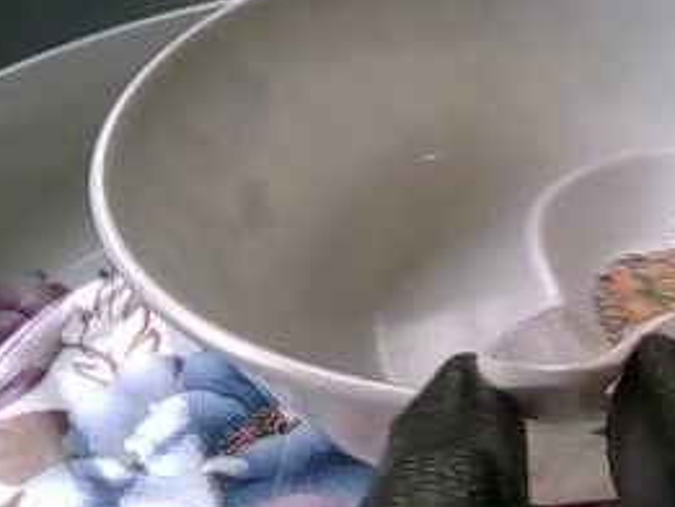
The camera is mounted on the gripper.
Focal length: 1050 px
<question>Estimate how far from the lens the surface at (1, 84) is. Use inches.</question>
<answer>Estimated at 8.9 in.</answer>
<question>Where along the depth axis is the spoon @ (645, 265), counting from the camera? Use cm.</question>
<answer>Its depth is about 17.3 cm.</answer>
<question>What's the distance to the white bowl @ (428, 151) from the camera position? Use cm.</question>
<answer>Somewhere near 20.5 cm.</answer>
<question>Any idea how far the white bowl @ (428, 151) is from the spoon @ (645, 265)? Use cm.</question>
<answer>approx 5.2 cm</answer>
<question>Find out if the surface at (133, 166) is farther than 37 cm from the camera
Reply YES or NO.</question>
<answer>NO</answer>
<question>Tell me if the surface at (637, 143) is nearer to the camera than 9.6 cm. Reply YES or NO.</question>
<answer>NO</answer>
